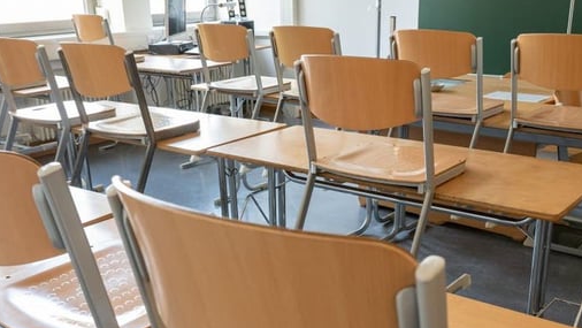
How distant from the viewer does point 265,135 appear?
251 centimetres

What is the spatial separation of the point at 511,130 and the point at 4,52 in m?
2.66

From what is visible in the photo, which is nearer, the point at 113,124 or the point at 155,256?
the point at 155,256

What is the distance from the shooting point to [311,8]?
645 centimetres

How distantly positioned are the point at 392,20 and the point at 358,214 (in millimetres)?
1138

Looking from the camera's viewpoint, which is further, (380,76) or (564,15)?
(564,15)

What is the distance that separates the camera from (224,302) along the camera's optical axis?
2.13 ft

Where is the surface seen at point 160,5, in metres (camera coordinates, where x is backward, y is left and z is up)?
(-6.59, 1.38, 1.67)

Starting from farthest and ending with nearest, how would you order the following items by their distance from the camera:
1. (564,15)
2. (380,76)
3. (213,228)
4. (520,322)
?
(564,15), (380,76), (520,322), (213,228)

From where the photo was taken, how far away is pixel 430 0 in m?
5.13

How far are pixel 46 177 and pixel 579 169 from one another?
1652 millimetres

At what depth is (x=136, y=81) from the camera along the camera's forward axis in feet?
7.81

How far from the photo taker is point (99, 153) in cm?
513

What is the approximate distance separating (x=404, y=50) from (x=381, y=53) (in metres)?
3.15

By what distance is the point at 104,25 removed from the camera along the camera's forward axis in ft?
16.6

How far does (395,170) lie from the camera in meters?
1.88

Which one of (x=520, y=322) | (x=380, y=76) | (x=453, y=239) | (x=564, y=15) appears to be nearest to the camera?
(x=520, y=322)

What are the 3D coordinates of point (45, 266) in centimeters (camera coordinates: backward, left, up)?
(-140, 56, -23)

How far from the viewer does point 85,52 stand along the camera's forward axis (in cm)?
269

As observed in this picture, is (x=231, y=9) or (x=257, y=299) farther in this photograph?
(x=231, y=9)

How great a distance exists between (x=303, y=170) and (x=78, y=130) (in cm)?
131

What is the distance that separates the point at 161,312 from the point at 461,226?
2777 millimetres

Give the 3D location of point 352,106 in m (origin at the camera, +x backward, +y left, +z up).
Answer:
(-1.99, -0.20, 0.18)
